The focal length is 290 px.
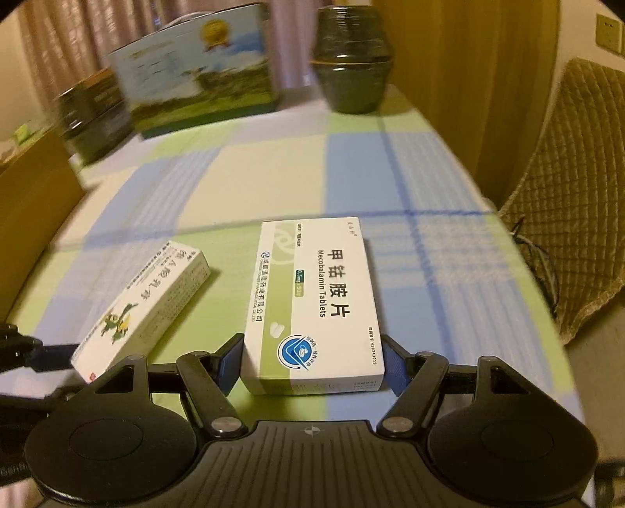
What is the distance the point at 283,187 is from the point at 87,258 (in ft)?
0.771

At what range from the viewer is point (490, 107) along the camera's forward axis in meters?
0.544

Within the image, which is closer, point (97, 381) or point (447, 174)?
point (97, 381)

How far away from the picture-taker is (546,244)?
1.761ft

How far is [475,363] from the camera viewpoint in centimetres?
15.1

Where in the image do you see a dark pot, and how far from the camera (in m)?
(352,63), 0.326 m

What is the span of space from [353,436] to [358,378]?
2.57 inches

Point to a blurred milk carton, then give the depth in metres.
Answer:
(199, 74), 0.374 metres

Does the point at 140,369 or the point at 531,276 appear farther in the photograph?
the point at 531,276

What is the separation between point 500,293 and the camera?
0.594 ft

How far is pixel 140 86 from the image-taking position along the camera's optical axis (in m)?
0.372

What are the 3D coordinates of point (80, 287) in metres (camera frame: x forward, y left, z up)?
(0.229, 0.236, -0.017)

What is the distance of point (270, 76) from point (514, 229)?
0.601 metres

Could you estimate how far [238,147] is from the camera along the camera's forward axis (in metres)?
0.365

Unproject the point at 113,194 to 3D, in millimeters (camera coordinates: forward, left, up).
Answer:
(337, 282, 109)

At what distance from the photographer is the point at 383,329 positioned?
0.176 meters

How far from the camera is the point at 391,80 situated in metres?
0.526

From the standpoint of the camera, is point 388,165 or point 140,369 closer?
point 140,369

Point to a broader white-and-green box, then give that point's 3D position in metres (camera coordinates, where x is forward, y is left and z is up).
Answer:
[315, 305], at (0.143, -0.002, -0.017)

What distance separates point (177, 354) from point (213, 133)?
36.9cm
